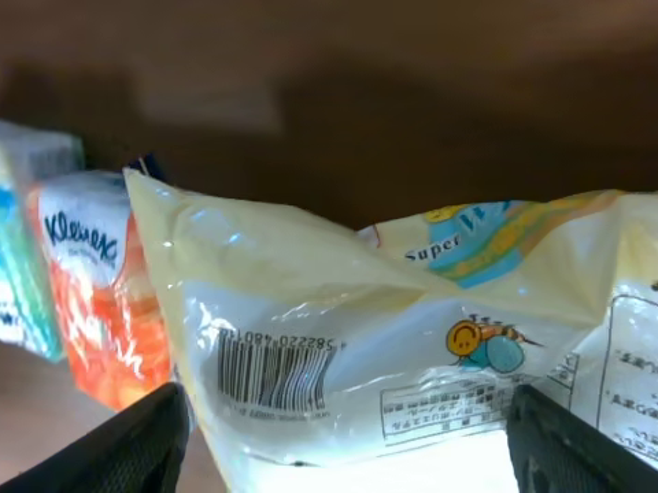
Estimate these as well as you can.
Question: Would a rule saying the gripper must be to the right of the orange Kleenex pack @ 95,286, in the camera's view, be satisfied?
Answer: yes

Question: Scanning this image right to left, as in Arabic, would you reach the orange Kleenex pack @ 95,286 before or after the centre?
Answer: after

